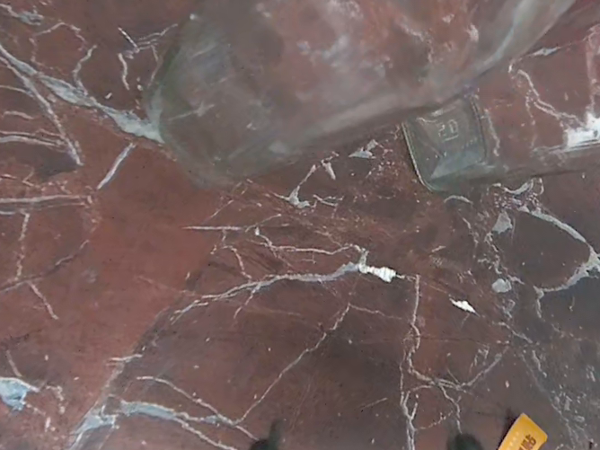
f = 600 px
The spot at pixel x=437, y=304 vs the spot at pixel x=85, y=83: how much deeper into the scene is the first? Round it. 6 cm.
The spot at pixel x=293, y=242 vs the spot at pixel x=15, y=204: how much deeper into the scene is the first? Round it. 4 cm.
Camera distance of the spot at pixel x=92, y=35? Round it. 26 cm.
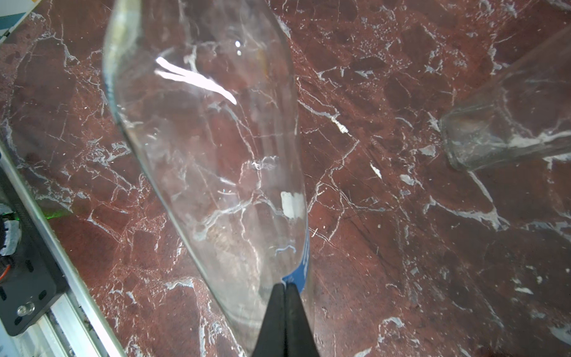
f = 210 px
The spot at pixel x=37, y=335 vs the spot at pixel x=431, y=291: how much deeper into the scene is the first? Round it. 4 cm.
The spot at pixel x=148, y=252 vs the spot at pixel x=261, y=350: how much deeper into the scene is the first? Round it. 16 cm.
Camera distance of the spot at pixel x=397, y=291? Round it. 19 cm.
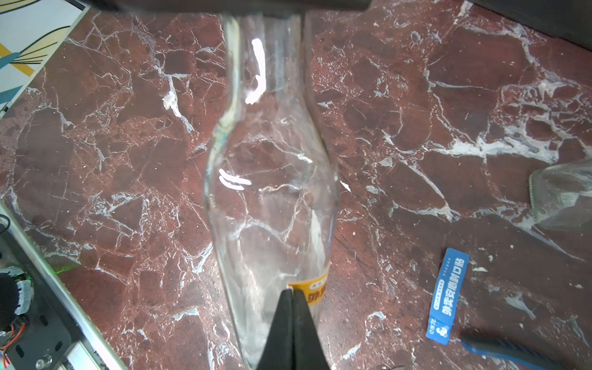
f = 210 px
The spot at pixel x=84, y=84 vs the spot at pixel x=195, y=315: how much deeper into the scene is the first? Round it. 8 cm.
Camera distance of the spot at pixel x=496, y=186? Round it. 21 cm.
